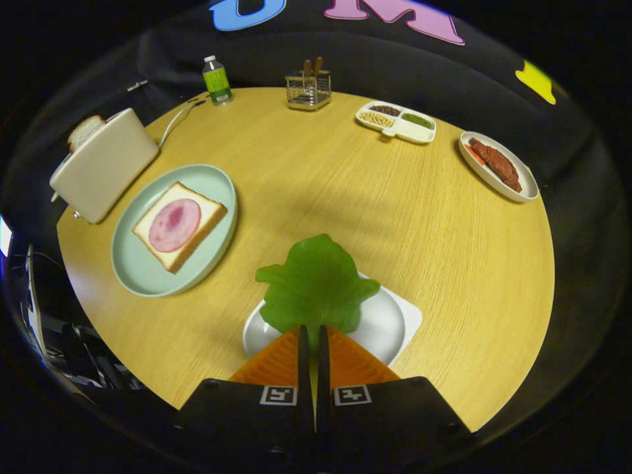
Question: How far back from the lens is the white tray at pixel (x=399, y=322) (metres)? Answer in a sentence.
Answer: From where the picture was taken, the white tray at pixel (x=399, y=322) is about 0.178 metres away.

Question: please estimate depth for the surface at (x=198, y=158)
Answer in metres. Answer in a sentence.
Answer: The z-distance from the camera to the surface at (x=198, y=158) is 0.343 metres.

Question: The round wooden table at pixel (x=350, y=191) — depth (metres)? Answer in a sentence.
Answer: Looking through the camera, the round wooden table at pixel (x=350, y=191) is about 0.279 metres away.

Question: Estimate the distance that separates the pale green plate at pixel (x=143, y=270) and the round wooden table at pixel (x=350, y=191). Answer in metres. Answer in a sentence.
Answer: The distance from the pale green plate at pixel (x=143, y=270) to the round wooden table at pixel (x=350, y=191) is 0.305 metres.

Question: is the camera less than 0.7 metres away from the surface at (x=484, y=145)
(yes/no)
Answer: yes

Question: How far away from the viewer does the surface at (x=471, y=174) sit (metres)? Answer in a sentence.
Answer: In this image, the depth of the surface at (x=471, y=174) is roughly 0.290 metres.

